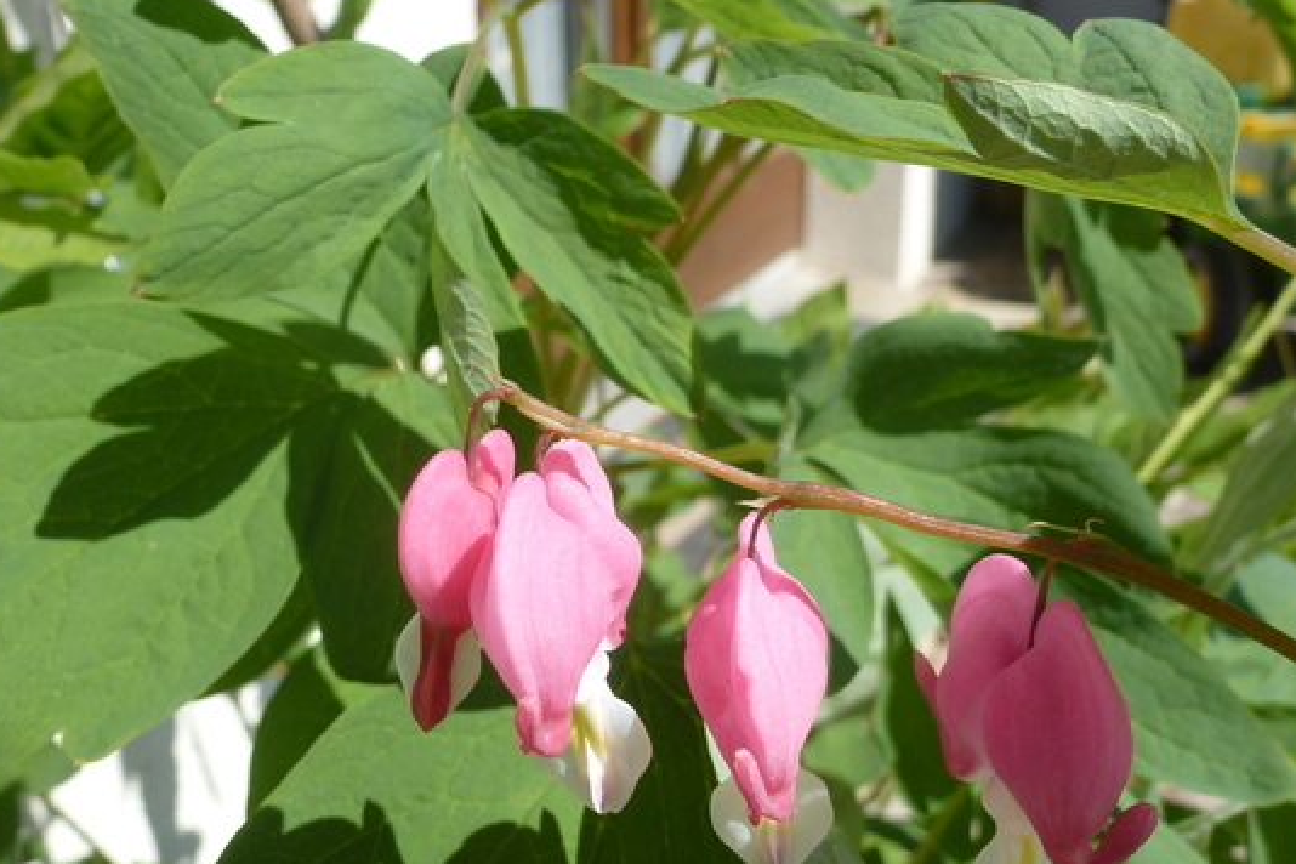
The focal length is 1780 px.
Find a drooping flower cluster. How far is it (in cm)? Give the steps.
Pixel: (756, 678)
Endpoints: (399, 554), (1156, 816)
Apparent size = √((1156 − 399)² + (816 − 554)²) = 801 px
Physical size ≈ 6.0 cm
Depth = focal length × physical size ÷ apparent size = 1780 × 6.0 ÷ 801 = 13.3 cm
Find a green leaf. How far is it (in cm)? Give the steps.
Pixel: (991, 117)
Endpoints: (588, 69), (1234, 127)
Apparent size = √((1234 − 588)² + (127 − 69)²) = 649 px
Physical size ≈ 4.2 cm
Depth = focal length × physical size ÷ apparent size = 1780 × 4.2 ÷ 649 = 11.5 cm
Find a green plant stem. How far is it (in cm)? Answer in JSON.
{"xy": [1059, 552], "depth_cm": 13.2}
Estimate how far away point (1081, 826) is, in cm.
13.1
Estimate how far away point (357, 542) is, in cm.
16.8
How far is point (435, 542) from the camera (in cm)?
13.2
